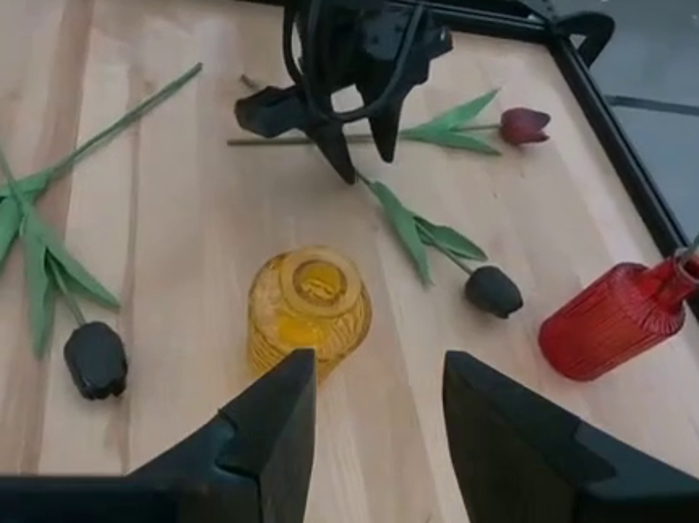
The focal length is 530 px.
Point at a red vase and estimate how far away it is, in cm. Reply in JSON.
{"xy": [625, 314], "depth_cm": 35.6}
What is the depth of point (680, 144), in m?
2.24
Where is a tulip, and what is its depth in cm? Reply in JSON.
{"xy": [523, 122], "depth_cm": 53.1}
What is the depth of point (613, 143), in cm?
57.8
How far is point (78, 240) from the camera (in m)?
0.37
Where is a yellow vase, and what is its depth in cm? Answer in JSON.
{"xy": [307, 297], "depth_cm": 28.0}
